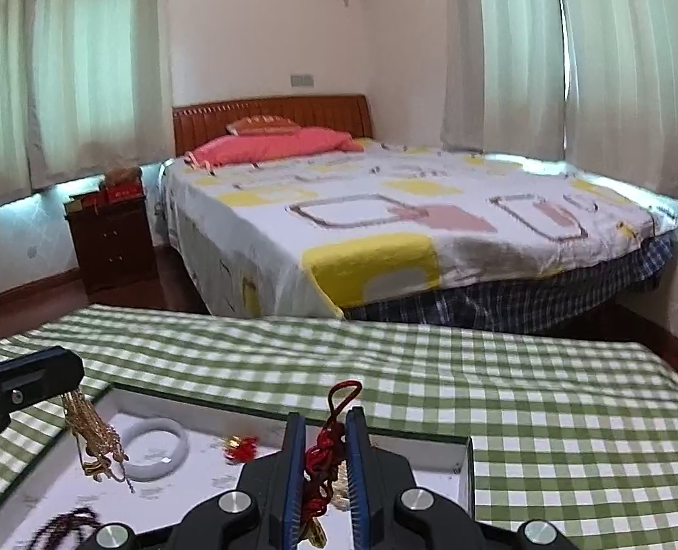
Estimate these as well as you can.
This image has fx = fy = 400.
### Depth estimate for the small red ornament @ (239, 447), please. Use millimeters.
289 mm

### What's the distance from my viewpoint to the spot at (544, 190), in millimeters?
1138 mm

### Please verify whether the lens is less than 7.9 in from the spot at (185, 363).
No

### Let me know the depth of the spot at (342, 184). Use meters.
1.051 m

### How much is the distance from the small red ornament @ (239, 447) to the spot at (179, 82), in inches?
99.2 in

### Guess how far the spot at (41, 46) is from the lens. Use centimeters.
152.9 cm

